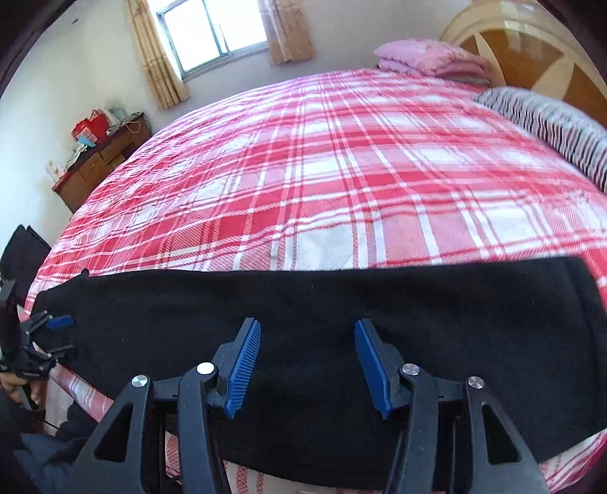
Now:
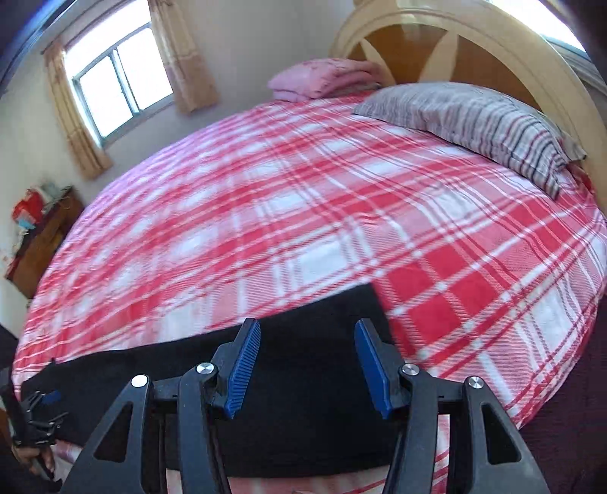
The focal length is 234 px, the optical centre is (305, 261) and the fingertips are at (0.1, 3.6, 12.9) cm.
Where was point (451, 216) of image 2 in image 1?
[594, 225]
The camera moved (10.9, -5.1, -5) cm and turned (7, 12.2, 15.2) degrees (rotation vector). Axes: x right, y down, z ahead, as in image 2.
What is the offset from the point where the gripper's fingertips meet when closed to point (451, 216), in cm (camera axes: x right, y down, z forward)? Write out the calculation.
Match in image 1: (594, 225)
Lens distortion: too large to triangulate
Estimated depth ≈ 20.5 cm
Right of the camera ≈ 15.1 cm
Down from the camera ≈ -4.7 cm
From the fingertips = (right, down, depth) - fingertips = (15.1, -4.7, 20.5) - (0.1, 3.6, 12.9) = (15.0, -8.3, 7.6) cm
Would closing now pinch that exact spot? no
